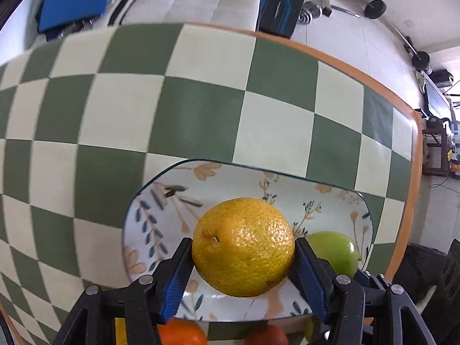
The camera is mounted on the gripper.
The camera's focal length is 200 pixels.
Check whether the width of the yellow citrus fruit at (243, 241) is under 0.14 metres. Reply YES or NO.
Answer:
YES
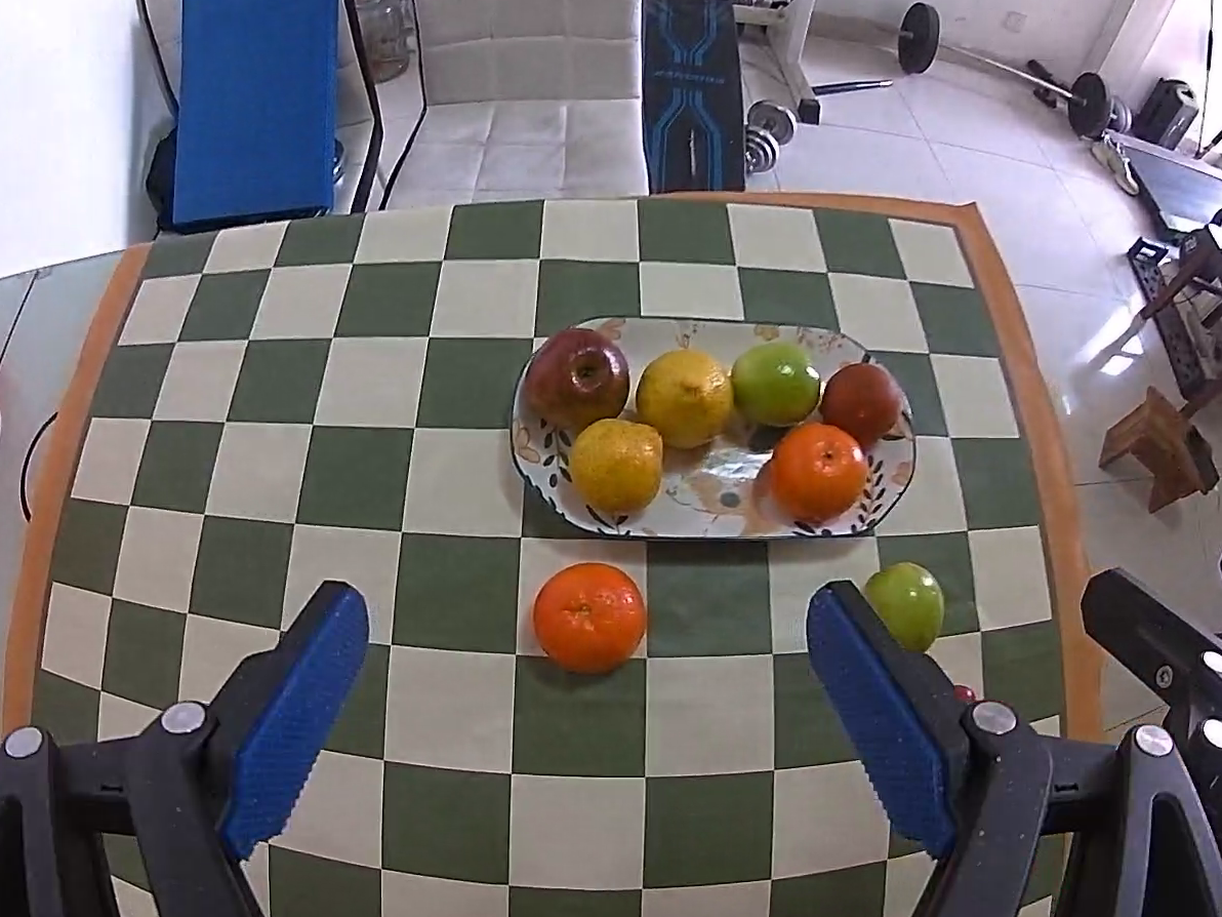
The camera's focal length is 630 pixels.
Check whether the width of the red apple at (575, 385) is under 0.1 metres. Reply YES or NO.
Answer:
YES
